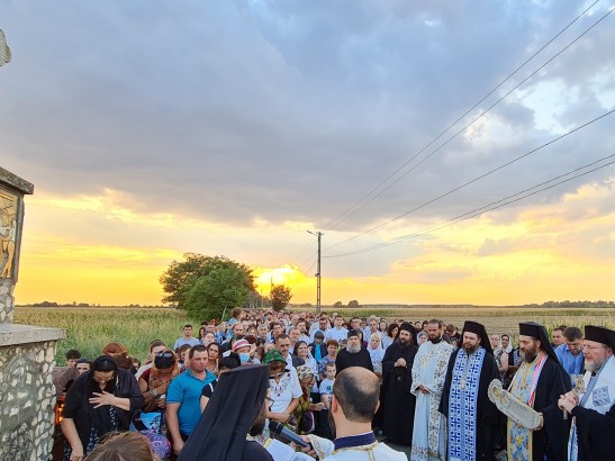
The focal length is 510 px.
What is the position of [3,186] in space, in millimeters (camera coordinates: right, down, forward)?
(-2813, -378, 5170)

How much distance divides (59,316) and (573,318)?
37.0 metres

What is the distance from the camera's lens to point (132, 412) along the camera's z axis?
5.25 m

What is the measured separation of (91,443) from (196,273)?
164 ft

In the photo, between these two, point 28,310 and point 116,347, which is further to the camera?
point 28,310

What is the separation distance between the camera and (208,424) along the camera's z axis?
2.61 m

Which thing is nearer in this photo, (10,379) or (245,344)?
(10,379)

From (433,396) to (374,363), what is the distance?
365 centimetres

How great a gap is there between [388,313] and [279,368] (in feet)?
228

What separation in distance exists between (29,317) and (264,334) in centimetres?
3389

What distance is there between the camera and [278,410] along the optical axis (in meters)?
6.02

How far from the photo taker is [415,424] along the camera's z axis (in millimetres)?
7204

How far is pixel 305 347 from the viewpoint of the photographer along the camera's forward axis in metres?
8.48

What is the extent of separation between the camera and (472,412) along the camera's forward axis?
5943 mm

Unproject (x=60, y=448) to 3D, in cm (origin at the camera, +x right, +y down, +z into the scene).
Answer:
(-261, 234, 549)

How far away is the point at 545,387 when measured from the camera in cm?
487

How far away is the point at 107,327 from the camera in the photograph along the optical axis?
3072 cm

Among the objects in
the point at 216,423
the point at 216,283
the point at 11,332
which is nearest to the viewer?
the point at 216,423

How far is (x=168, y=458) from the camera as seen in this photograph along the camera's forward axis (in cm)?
537

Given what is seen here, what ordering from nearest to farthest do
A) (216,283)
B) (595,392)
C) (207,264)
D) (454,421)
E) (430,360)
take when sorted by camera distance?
(595,392) < (454,421) < (430,360) < (216,283) < (207,264)

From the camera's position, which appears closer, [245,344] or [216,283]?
[245,344]

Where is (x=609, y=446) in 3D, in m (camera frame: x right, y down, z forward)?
(2.16, 1.54, 3.26)

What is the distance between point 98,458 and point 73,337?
83.5ft
